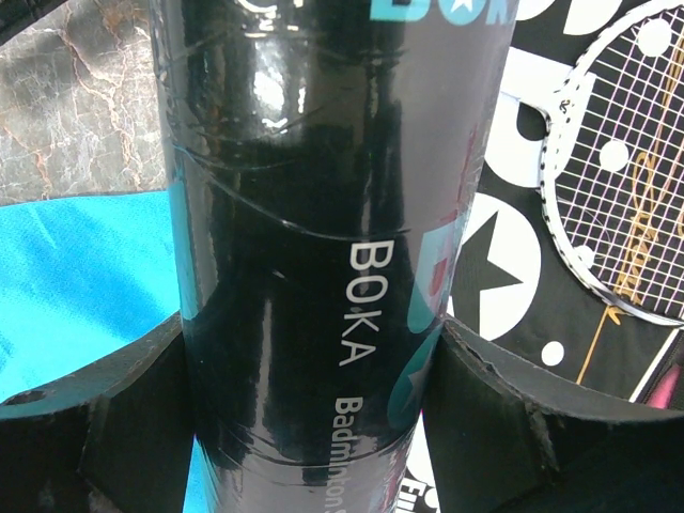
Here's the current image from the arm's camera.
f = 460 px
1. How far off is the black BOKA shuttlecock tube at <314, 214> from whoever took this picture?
The black BOKA shuttlecock tube at <314, 214> is at a depth of 71 mm.
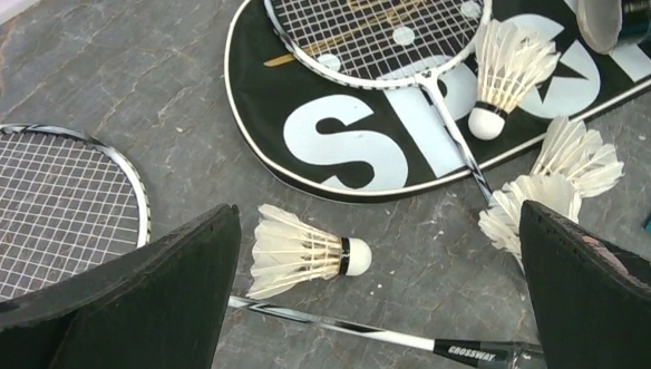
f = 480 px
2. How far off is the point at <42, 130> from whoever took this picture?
The point at <42, 130> is at a depth of 415 mm.
